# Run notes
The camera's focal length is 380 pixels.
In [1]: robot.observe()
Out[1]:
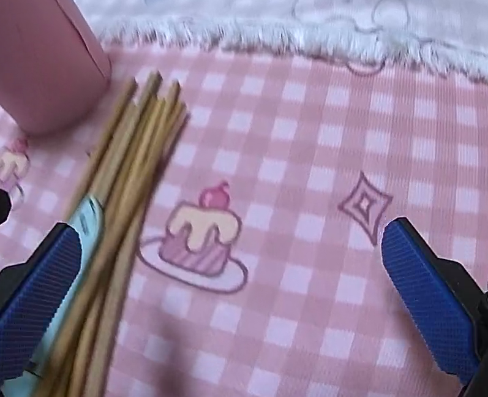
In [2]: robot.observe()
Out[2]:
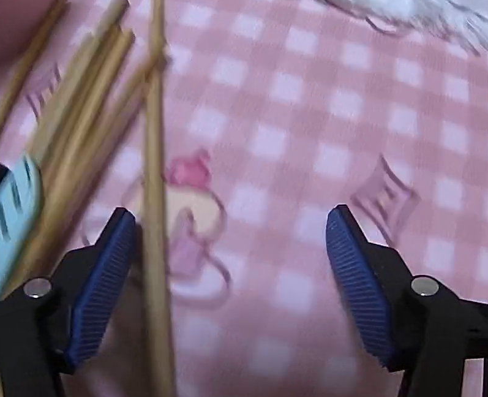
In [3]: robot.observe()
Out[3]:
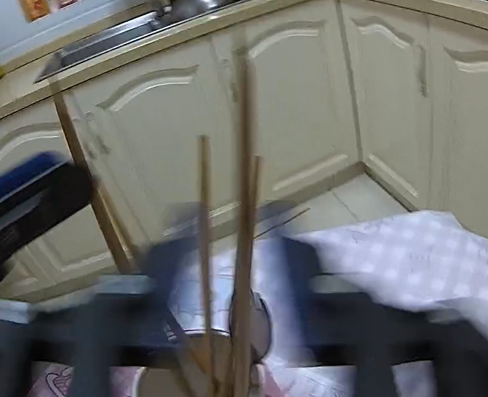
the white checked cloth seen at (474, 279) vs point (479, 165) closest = white checked cloth seen at (474, 279)
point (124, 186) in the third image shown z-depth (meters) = 1.181
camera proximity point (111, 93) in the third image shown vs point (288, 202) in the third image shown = point (111, 93) in the third image shown
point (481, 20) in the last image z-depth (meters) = 0.570
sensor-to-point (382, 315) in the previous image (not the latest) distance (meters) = 0.080
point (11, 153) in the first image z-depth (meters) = 0.223
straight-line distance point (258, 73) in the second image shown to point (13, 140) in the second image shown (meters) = 0.109
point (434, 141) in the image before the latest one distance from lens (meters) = 0.136
